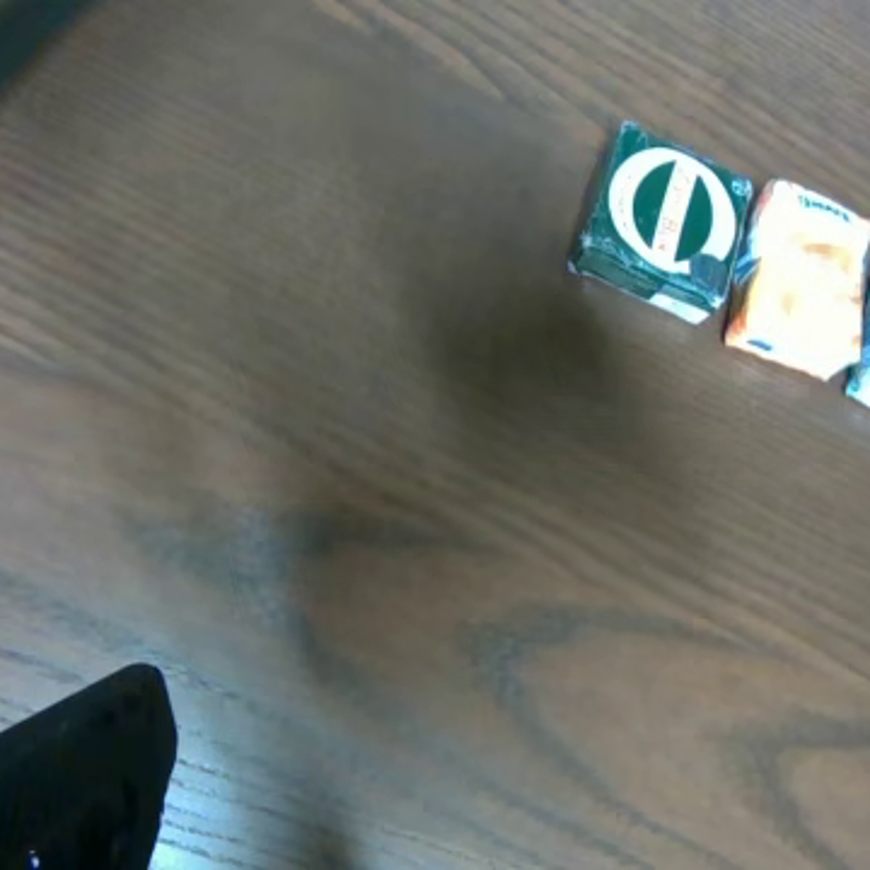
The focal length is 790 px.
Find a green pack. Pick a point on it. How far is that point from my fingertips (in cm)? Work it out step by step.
Where the fingertips would meet: at (537, 714), depth ≈ 9.5 cm
Green pack: at (660, 240), depth ≈ 30.8 cm
Ahead = object depth - fingertip depth = 30.8 - 9.5 = 21.3 cm
Right of the fingertips ≈ 4.6 cm
Down from the fingertips ≈ -11.1 cm
Total distance = √(ahead² + right² + down²) = √(21.3² + 4.6² + (-11.1)²) = 24.5 cm
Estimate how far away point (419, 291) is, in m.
0.302
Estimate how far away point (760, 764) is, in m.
0.293
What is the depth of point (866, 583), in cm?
32.5
